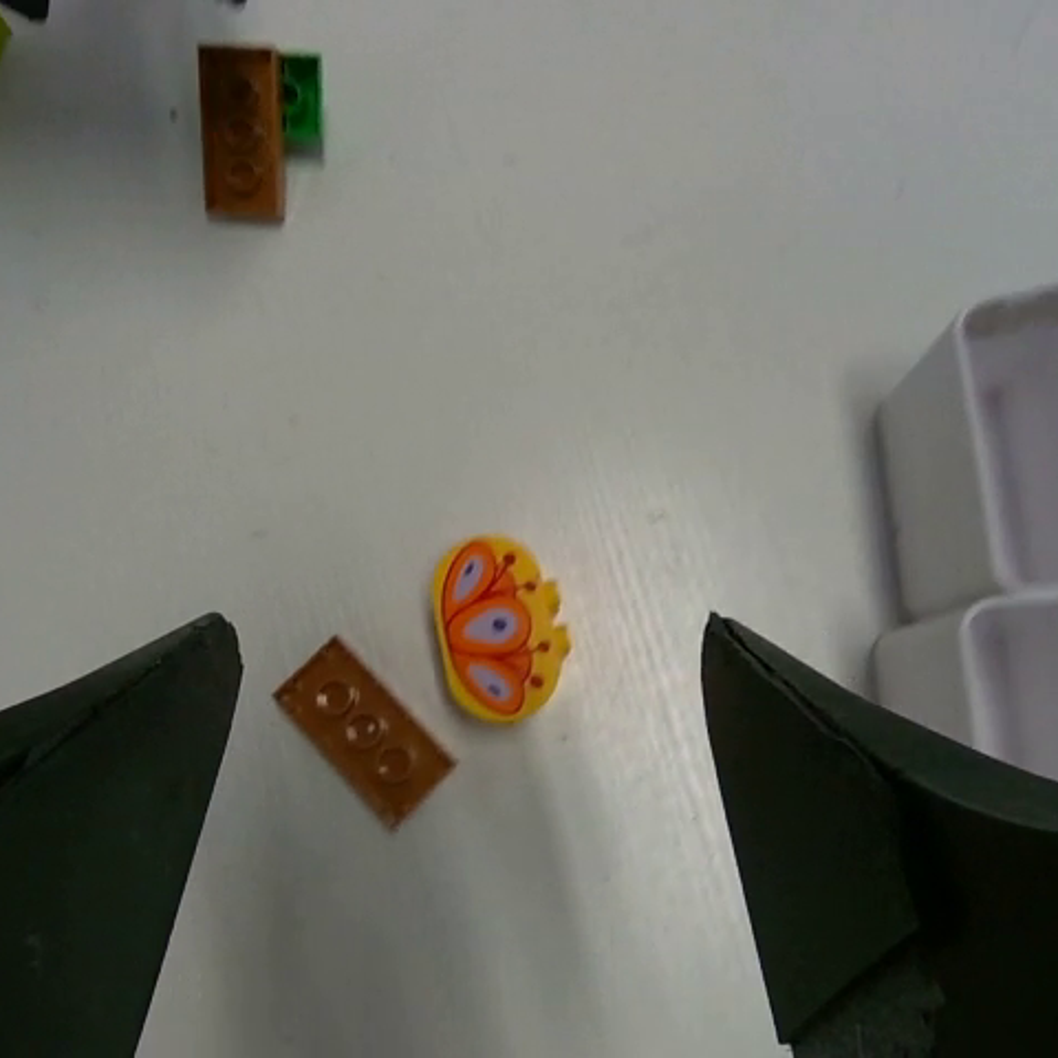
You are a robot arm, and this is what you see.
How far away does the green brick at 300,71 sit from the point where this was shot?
~13.8 inches
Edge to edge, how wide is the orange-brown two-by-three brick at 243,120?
~1.3 inches
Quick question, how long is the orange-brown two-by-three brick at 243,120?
~2.5 inches
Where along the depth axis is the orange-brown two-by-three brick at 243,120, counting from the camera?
~13.7 inches
